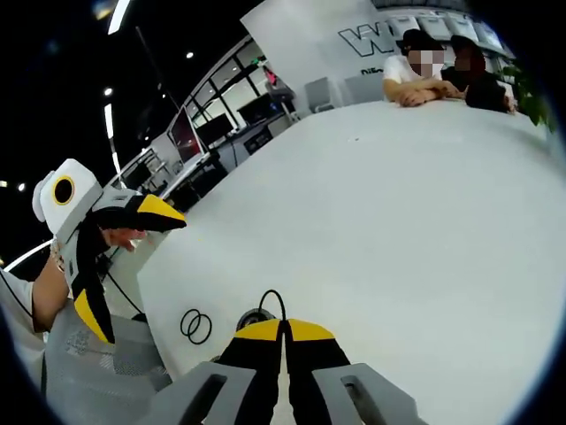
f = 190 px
please estimate depth for the surface at (259,133) 79.9 in
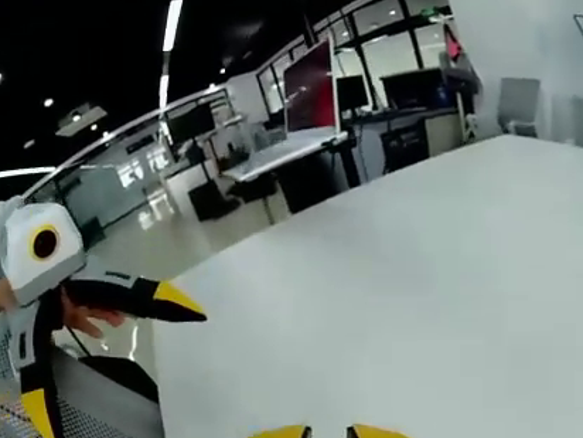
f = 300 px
please estimate depth for the surface at (473,51) 70.6 in
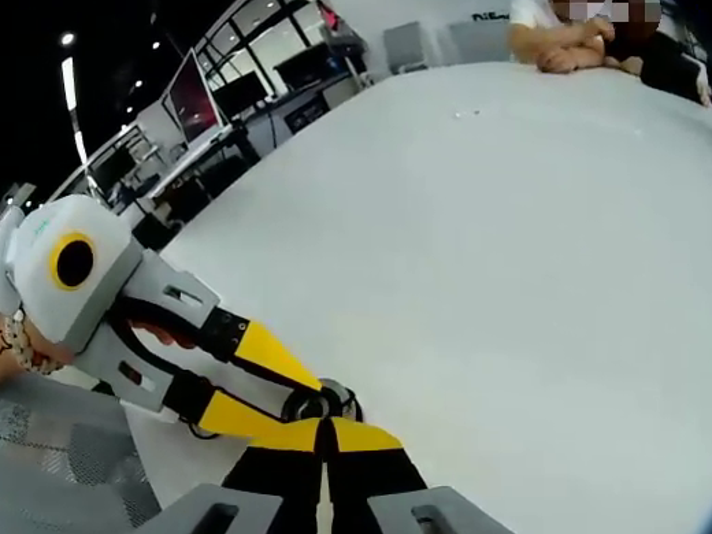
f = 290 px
please estimate depth for the surface at (93,206) 3.5 in
